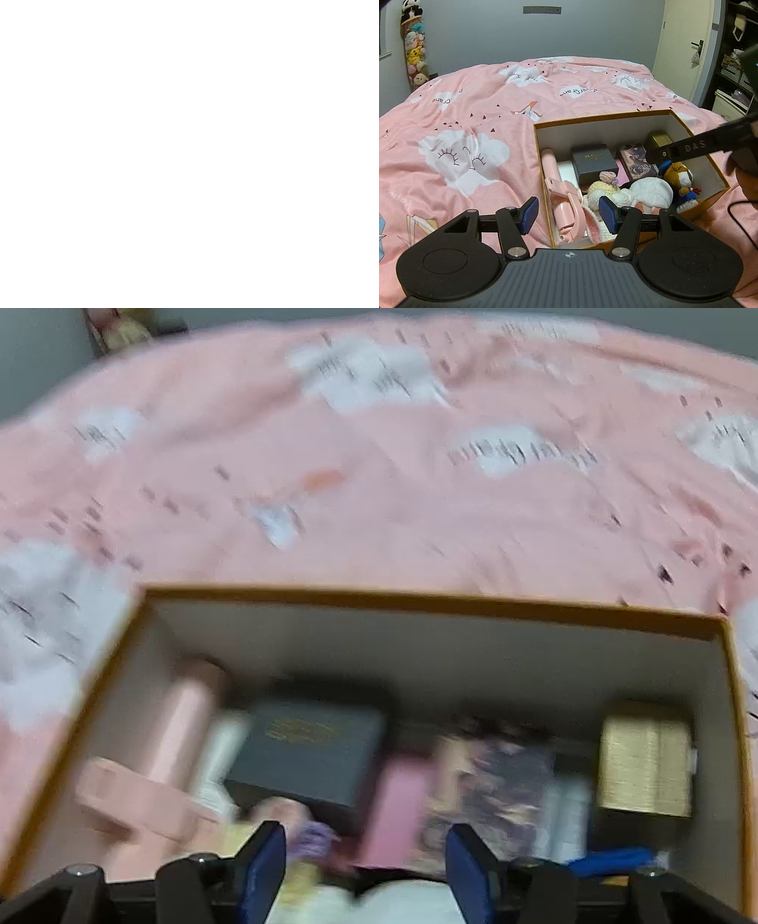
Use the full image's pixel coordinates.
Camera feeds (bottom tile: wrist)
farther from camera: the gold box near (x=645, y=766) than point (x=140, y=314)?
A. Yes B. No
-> B
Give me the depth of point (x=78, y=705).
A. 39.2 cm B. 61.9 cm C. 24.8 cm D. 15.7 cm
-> C
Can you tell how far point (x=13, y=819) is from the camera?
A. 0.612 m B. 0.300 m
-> B
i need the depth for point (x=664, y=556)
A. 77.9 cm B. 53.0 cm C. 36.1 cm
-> C
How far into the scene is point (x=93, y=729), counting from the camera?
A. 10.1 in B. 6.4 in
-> A
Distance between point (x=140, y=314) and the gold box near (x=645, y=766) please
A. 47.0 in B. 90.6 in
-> B
